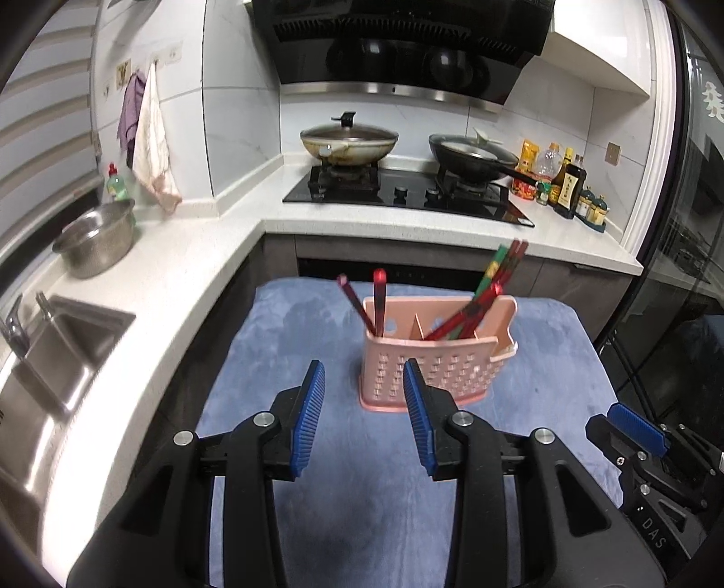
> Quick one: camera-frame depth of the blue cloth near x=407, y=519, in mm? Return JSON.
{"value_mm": 233}
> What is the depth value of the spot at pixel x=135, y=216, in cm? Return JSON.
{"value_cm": 64.5}
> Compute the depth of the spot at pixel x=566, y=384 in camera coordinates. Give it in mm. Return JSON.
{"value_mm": 369}
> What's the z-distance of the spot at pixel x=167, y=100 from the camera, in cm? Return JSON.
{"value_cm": 44.1}
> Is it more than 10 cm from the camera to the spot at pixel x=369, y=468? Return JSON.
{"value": true}
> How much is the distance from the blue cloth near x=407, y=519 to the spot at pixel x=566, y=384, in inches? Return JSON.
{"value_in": 13.6}
